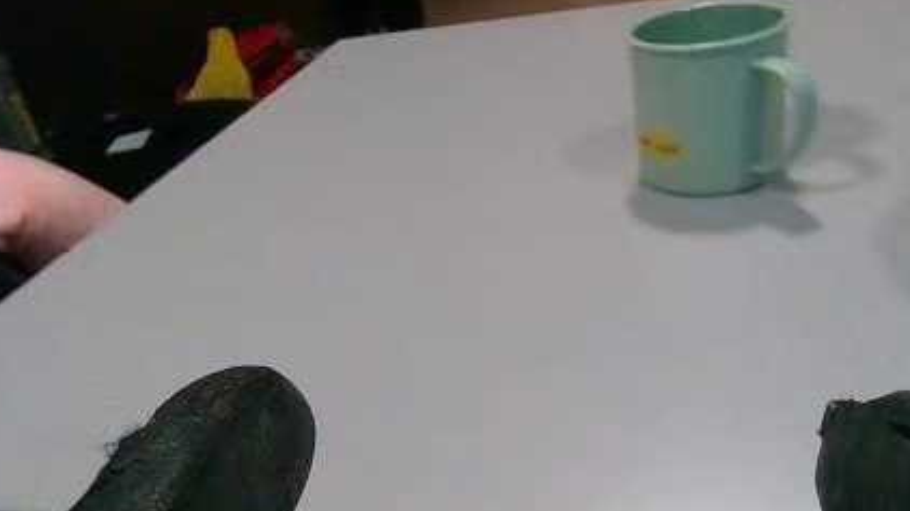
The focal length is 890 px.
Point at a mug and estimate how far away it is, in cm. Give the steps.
Location: (714, 95)
Edge pixels: (635, 105), (814, 92)
Size in pixels = √((814 − 635)² + (105 − 92)²) = 179 px
Physical size ≈ 8.5 cm
Distance = focal length × physical size / size in pixels = 890 × 8.5 / 179 = 42.3 cm
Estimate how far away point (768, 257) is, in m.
0.39
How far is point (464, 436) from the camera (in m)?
0.32
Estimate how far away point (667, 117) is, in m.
0.43
